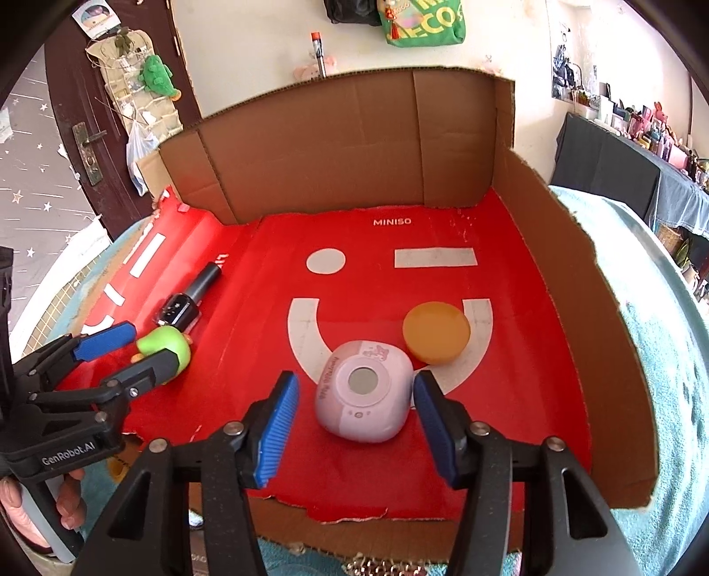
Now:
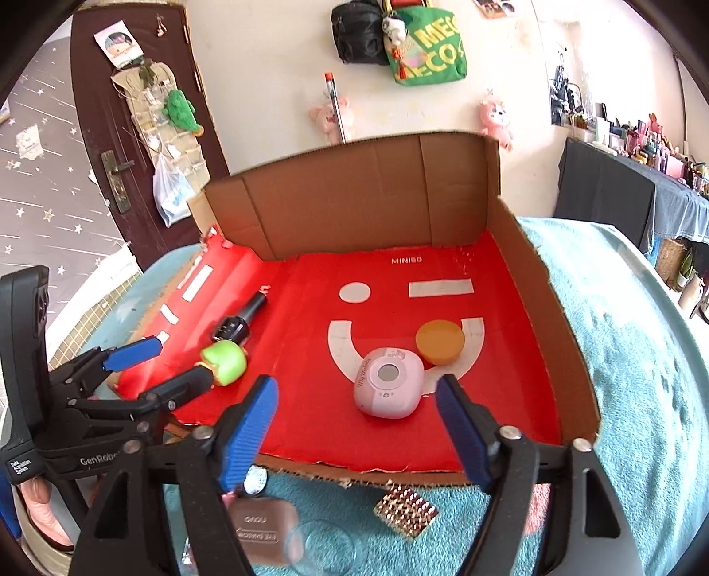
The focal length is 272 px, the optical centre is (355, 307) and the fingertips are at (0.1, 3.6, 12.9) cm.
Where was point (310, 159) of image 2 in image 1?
[276, 100]
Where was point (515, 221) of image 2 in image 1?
[537, 178]
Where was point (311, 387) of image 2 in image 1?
[262, 387]
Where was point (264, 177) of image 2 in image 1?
[223, 126]
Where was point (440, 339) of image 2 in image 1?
[435, 329]
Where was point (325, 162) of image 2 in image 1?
[294, 103]
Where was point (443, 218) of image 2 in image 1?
[439, 171]
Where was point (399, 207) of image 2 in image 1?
[384, 156]
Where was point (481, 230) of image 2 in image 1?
[485, 189]
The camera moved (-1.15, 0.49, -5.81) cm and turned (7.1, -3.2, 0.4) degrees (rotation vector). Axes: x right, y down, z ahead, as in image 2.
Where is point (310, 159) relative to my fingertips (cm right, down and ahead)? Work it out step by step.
Match in image 1: (276, 100)
Lens distortion: too large to triangulate
Depth ≈ 26.0 cm
Right of the camera ≈ -4.9 cm
Down from the camera ≈ -16.1 cm
Offset = (right, down, depth) − fingertips = (-4.9, -16.1, 26.0) − (0.1, 3.6, 12.9) = (-5.0, -19.7, 13.1) cm
Between the fingers? no
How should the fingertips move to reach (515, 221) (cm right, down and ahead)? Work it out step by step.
Match in image 1: (537, 178)
Lens distortion: too large to triangulate
Depth ≈ 18.5 cm
Right of the camera ≈ 12.9 cm
Down from the camera ≈ -7.0 cm
Offset = (right, down, depth) − fingertips = (12.9, -7.0, 18.5) − (0.1, 3.6, 12.9) = (12.8, -10.6, 5.6) cm
Between the fingers? no
